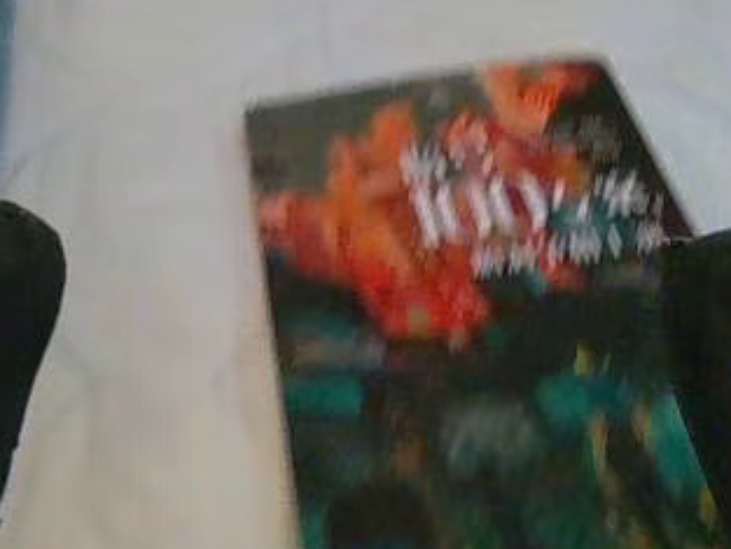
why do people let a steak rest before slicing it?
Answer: resting helps the meat hold on to its juices so less runs out when you cut it.
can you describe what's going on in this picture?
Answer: a book with a dark cover, a big orange-red splash and white lettering lies on a pale, off-white surface. dark gripper fingers poke in from the left and right edges, and the whole shot is pretty blurry.
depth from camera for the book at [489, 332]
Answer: approx. 30.6 centimetres
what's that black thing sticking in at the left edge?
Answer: a gripper finger
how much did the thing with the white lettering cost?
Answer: i can't tell what it cost from a photo.
